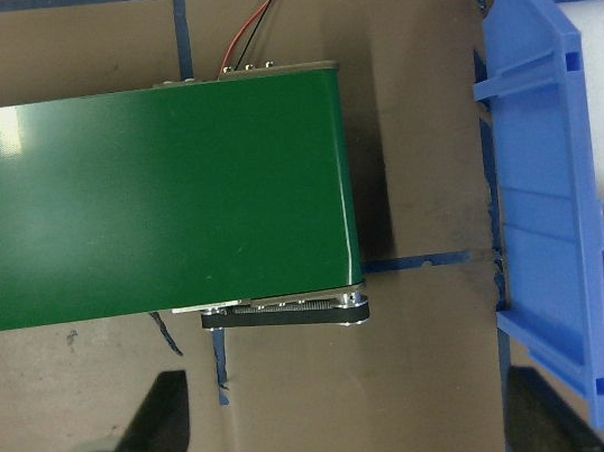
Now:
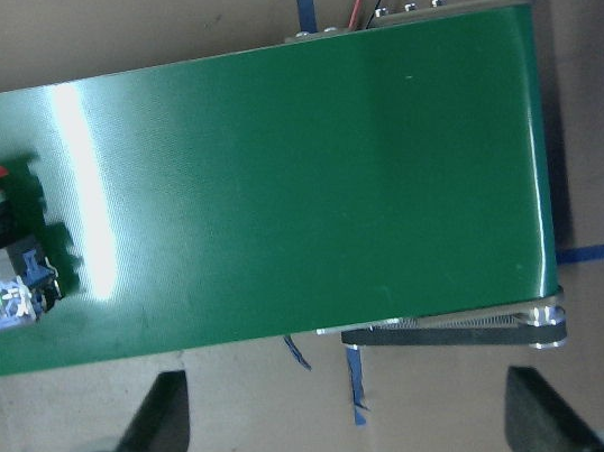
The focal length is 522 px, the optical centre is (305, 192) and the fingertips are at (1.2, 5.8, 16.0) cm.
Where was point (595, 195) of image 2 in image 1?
[410, 217]
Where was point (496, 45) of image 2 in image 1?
[311, 97]
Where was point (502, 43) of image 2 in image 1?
[315, 96]
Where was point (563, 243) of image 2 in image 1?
[386, 254]
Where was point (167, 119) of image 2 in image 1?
[67, 139]
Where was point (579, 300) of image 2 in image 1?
[401, 298]
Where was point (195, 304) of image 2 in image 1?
[87, 285]
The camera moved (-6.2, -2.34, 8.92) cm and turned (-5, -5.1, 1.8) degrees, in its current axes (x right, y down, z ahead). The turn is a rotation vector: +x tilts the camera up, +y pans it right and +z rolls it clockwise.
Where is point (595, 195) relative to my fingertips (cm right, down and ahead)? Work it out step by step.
Same point in image 1: (410, 217)
Lens distortion: small
Corrected for the turn = (410, 217) rotated by (5, 5.1, -1.8) degrees = (459, 167)
Shift in x = 459 - 595 = -136 px
Pixels from centre = 459 - 305 = 154 px
Depth = (focal length · move right - pixels from centre · move ahead) / shift = (522 · (-6.2) - 154 · 8.92) / (-136) = (-3236.4 - 1373.68) / (-136) = -4610.08 / (-136) = 33.9 cm
Right of the camera = (x - centre x) · depth / focal length = (595 - 305) · 33.9 / 522 = 18.8 cm
Down from the camera = (y - centre y) · depth / focal length = (195 - 192) · 33.9 / 522 = 0.2 cm
Offset = (right, down, depth) - fingertips = (18.8, 0.2, 33.9) - (1.2, 5.8, 16.0) = (17.6, -5.6, 17.9) cm
Between the fingers? no
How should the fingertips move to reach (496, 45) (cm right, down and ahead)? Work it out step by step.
Same point in image 1: (311, 97)
Lens distortion: small
Corrected for the turn = (311, 97) rotated by (5, 5.1, -1.8) degrees = (354, 48)
Shift in x = 354 - 496 = -142 px
Pixels from centre = 354 - 305 = 49 px
Depth = (focal length · move right - pixels from centre · move ahead) / shift = (522 · (-6.2) - 49 · 8.92) / (-142) = (-3236.4 - 437.08) / (-142) = -3673.48 / (-142) = 25.9 cm
Right of the camera = (x - centre x) · depth / focal length = (496 - 305) · 25.9 / 522 = 9.5 cm
Down from the camera = (y - centre y) · depth / focal length = (45 - 192) · 25.9 / 522 = -7.3 cm
Offset = (right, down, depth) - fingertips = (9.5, -7.3, 25.9) - (1.2, 5.8, 16.0) = (8.3, -13.1, 9.9) cm
Between the fingers? no
